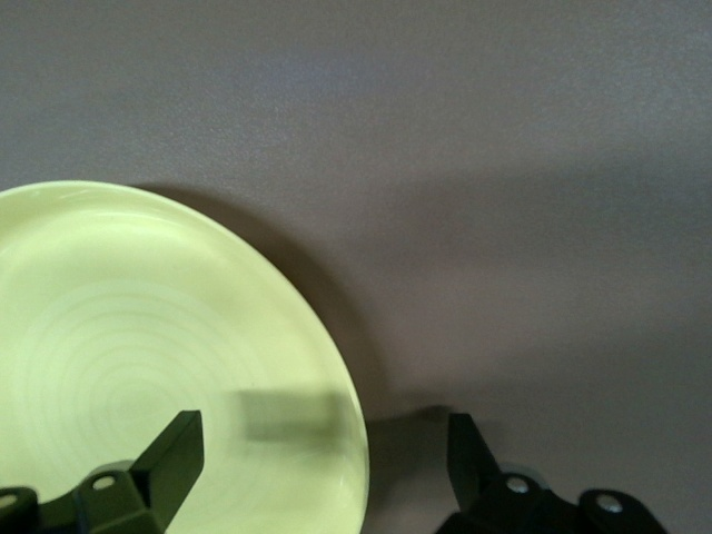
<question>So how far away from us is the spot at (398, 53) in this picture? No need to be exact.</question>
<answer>5 inches</answer>
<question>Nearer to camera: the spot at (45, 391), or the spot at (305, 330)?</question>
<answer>the spot at (305, 330)</answer>
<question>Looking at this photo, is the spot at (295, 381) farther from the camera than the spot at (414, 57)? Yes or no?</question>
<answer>yes</answer>
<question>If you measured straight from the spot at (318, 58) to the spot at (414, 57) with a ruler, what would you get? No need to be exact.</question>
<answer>1 inch</answer>
